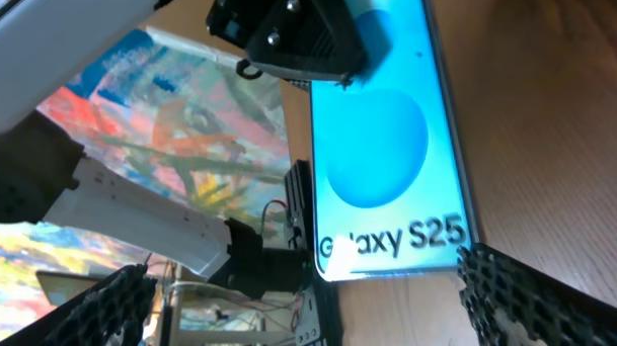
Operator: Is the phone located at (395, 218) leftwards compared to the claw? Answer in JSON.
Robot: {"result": false}
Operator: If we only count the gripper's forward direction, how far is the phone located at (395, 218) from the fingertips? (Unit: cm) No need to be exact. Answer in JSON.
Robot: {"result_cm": 3}
